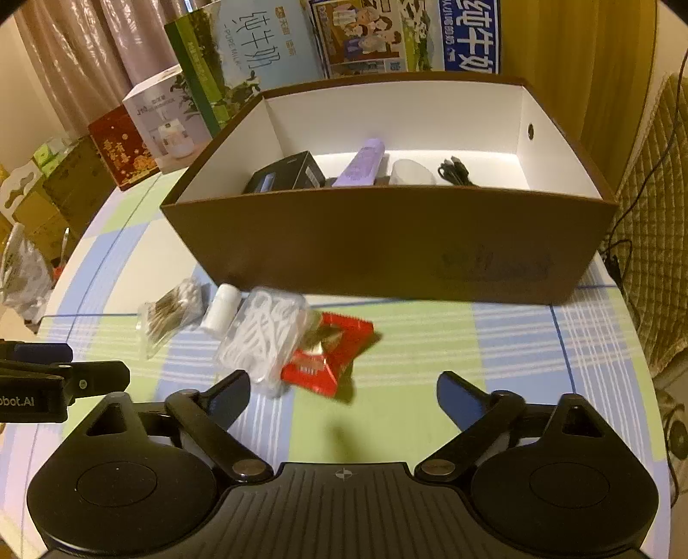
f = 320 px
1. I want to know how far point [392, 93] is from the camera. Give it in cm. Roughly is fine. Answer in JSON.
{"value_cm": 33}
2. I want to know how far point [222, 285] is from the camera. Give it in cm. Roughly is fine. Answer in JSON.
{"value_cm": 29}
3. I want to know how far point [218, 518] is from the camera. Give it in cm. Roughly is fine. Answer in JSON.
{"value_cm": 4}
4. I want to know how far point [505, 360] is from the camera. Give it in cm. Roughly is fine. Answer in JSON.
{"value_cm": 23}
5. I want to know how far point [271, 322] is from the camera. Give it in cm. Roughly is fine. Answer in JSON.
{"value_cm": 26}
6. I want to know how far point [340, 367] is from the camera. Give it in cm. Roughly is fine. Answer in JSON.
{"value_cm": 23}
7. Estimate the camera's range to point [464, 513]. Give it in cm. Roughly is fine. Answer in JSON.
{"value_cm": 4}
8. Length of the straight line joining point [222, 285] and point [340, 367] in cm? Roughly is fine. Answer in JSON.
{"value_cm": 14}
